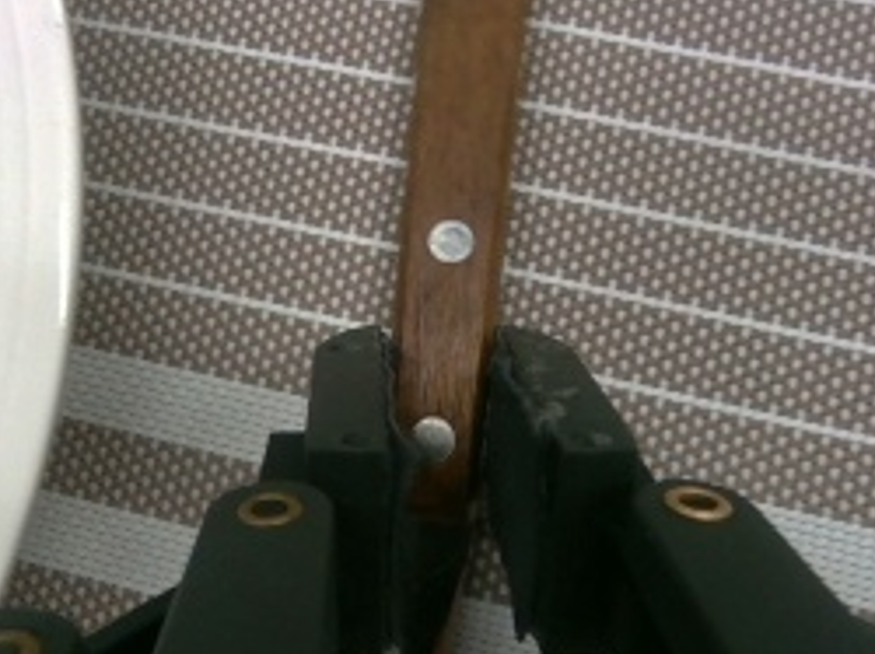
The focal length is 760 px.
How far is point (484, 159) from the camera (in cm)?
9.3
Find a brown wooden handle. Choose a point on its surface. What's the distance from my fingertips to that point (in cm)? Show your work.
Where the fingertips would meet: at (443, 467), depth ≈ 11.2 cm
Brown wooden handle: at (470, 43), depth ≈ 9.4 cm
Forward = object depth - fingertip depth = 9.4 - 11.2 = -1.8 cm
Right of the fingertips ≈ 0.2 cm
Down from the fingertips ≈ -5.4 cm
Distance = √(forward² + right² + down²) = √((-1.8)² + 0.2² + (-5.4)²) = 5.7 cm
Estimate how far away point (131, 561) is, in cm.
11.5
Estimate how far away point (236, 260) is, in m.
0.12
